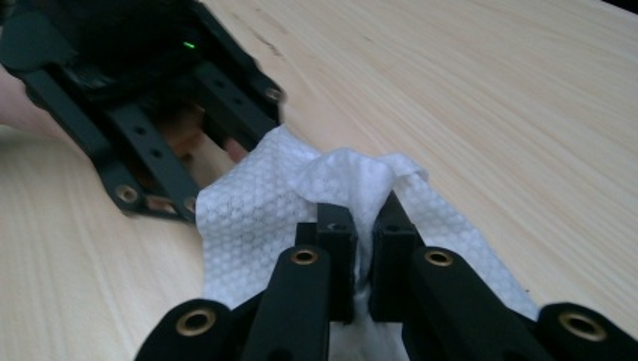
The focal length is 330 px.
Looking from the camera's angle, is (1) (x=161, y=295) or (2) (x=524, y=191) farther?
(2) (x=524, y=191)

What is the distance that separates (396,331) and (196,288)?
119 mm

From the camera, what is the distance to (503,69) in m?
0.278

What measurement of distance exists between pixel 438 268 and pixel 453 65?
0.263 m

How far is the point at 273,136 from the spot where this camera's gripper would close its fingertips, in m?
0.036

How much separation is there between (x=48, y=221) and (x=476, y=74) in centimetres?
32.3

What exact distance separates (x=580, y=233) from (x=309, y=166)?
0.597ft

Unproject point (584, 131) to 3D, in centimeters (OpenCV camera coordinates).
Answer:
(19.4, -3.6, 23.6)

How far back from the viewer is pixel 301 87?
26.1 centimetres

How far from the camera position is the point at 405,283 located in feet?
0.249

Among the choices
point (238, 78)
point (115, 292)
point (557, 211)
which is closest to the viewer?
point (238, 78)

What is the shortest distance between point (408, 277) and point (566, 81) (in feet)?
0.948

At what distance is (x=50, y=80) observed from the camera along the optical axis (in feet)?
0.353

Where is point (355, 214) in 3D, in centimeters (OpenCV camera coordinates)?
(1.0, 0.9, 8.7)

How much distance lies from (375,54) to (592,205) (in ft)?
0.640

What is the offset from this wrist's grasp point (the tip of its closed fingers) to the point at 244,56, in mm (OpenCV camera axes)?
(-41, -64, 32)

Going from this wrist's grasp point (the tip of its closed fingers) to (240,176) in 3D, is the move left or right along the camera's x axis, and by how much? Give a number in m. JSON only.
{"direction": "left", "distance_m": 0.034}

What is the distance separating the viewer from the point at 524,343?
46 millimetres

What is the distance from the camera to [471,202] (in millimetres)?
199

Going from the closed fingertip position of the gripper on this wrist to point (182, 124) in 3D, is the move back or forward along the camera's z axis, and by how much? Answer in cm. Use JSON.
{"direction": "forward", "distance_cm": 4.9}

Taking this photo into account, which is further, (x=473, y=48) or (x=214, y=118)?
(x=473, y=48)

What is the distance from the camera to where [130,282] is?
0.553 ft

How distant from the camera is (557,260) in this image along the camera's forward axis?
178 millimetres

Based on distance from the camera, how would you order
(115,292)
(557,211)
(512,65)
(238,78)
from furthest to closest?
(512,65) → (557,211) → (115,292) → (238,78)

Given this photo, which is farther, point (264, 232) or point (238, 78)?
point (238, 78)

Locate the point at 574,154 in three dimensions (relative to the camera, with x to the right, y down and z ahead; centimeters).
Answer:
(17.6, -1.9, 22.3)

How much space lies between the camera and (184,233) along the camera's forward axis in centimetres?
18.5
